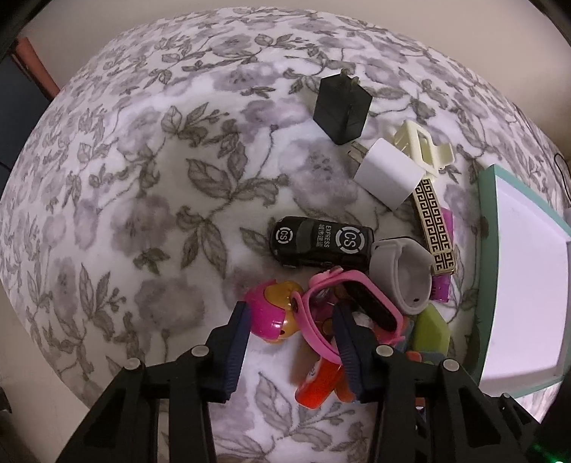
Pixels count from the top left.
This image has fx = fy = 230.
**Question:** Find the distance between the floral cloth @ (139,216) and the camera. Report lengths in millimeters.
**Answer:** It's roughly 178 millimeters from the lens.

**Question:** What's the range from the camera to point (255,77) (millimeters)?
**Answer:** 223 millimeters from the camera.

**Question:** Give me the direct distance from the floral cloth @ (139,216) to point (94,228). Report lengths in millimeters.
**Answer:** Close to 63 millimeters.

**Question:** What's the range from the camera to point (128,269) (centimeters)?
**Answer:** It's 16.5 centimeters away.

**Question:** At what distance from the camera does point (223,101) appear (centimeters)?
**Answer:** 21.3 centimeters from the camera.

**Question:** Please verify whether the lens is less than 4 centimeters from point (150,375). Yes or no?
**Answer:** no

